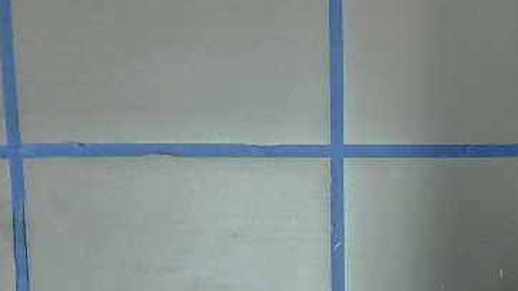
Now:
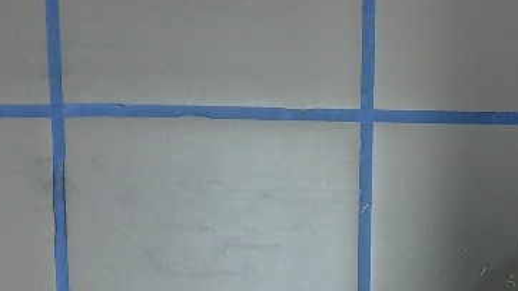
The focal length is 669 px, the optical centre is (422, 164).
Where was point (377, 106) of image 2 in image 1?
[347, 141]
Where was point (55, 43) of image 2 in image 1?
[11, 82]
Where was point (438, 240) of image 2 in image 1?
[414, 277]
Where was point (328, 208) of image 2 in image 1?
[299, 247]
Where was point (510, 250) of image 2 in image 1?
[488, 285]
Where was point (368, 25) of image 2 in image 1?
[336, 57]
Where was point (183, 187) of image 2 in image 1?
[149, 227]
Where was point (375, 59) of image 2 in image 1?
[344, 92]
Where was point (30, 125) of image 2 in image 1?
out of view
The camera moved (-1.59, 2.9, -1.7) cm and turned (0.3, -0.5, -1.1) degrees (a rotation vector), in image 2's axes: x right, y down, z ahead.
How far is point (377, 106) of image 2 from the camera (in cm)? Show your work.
In image 1: (347, 141)
Lens distortion: small
With the camera's turn undone = (347, 141) rotated by (-0.3, 0.5, 1.1) degrees = (353, 143)
Parallax in y = 143 - 106 = 37 px
Pixels from centre = 143 - 164 = -21 px
Depth = (focal length * move down - pixels from centre * move ahead) / parallax = (669 * 2.9 - (-21) * (-1.7)) / 37 = (1940.1 - 35.7) / 37 = 1904.4 / 37 = 51.5 cm
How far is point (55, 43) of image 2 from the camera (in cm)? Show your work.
In image 1: (11, 82)
Lens distortion: small
With the camera's turn undone = (11, 82) rotated by (-0.3, 0.5, 1.1) degrees = (21, 78)
Parallax in y = 78 - 43 = 35 px
Pixels from centre = 78 - 164 = -86 px
Depth = (focal length * move down - pixels from centre * move ahead) / parallax = (669 * 2.9 - (-86) * (-1.7)) / 35 = (1940.1 - 146.2) / 35 = 1793.9 / 35 = 51.3 cm
